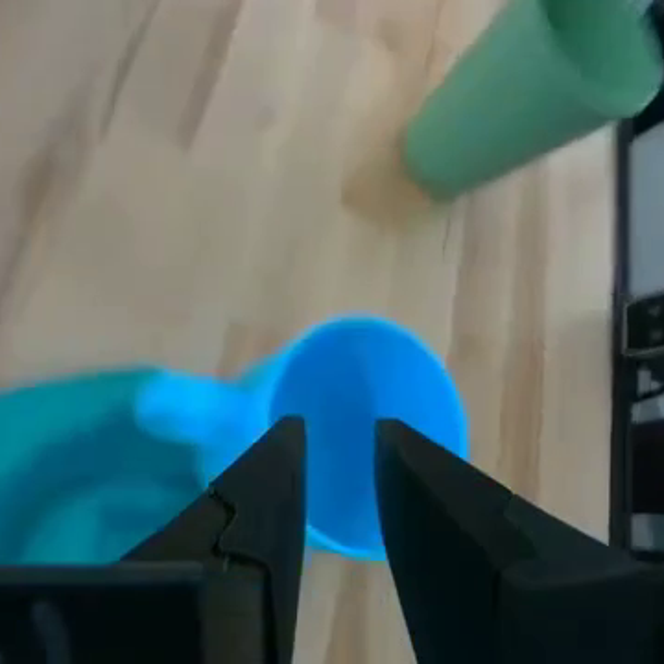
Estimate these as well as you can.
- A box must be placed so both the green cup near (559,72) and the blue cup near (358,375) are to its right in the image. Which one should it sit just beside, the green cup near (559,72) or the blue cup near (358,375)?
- the blue cup
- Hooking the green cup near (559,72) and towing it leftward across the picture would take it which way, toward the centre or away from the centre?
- toward the centre
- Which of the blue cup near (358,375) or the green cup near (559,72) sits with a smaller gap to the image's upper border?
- the green cup
